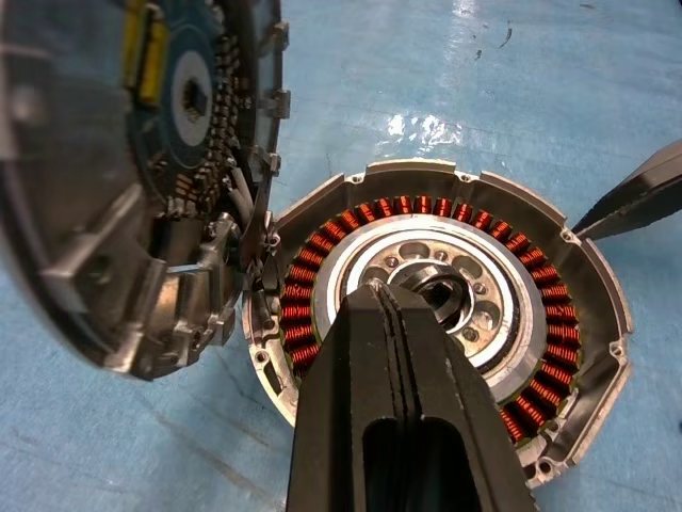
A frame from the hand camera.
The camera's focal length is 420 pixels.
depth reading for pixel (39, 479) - 11.0 centimeters.
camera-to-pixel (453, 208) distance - 14.0 centimeters.
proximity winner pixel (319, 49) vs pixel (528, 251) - Pixel (528, 251).
